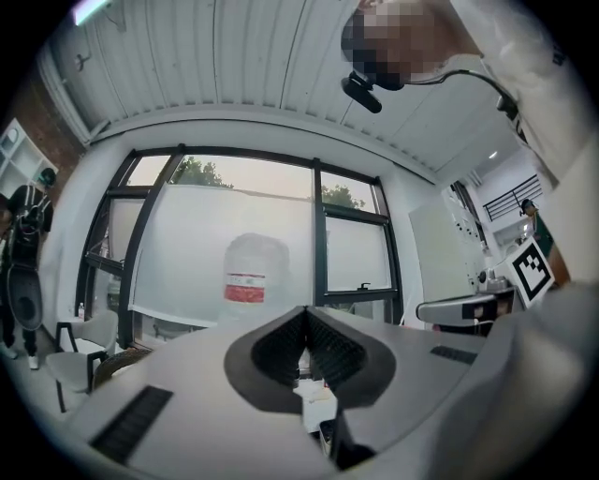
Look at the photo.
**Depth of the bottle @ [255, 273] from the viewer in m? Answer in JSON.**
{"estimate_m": 0.49}

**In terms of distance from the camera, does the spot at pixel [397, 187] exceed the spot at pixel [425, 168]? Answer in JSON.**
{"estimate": false}

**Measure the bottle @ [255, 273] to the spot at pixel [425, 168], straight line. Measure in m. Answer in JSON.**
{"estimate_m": 2.78}

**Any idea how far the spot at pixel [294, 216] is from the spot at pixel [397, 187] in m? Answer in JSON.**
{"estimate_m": 1.30}

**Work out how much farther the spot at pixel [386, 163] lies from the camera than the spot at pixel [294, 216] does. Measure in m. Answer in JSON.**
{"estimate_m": 0.27}

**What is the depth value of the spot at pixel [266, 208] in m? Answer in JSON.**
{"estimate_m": 1.28}

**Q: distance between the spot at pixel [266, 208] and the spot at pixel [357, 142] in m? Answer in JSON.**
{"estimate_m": 1.30}

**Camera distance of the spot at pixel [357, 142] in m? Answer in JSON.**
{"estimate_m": 1.41}

